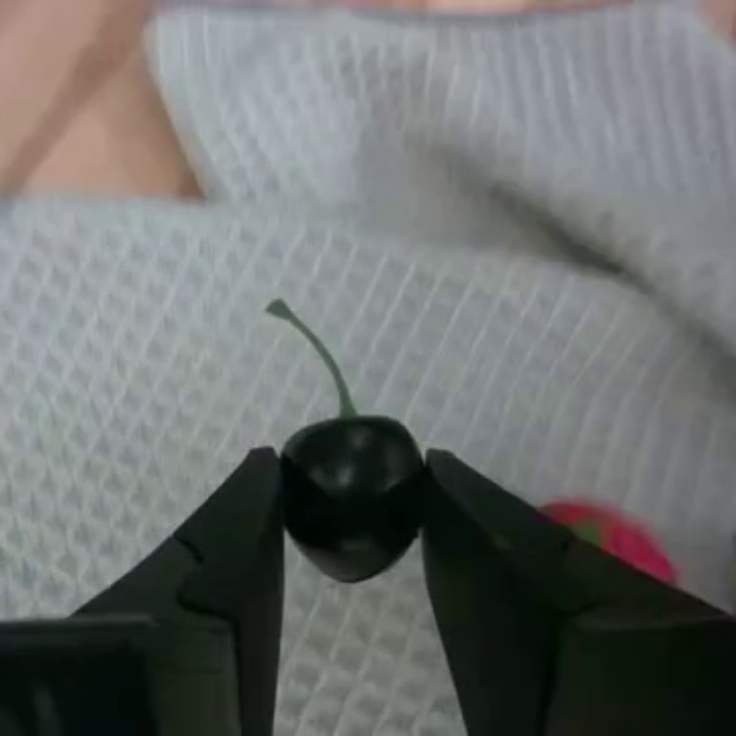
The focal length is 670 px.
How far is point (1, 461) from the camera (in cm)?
15.8
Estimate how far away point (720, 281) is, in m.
0.15
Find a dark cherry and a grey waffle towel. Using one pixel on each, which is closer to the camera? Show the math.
Dark cherry: at (350, 491), depth ≈ 10.0 cm
Grey waffle towel: at (62, 369), depth ≈ 16.2 cm
Depths: 10.0 < 16.2
Answer: dark cherry
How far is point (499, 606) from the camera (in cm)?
7.1
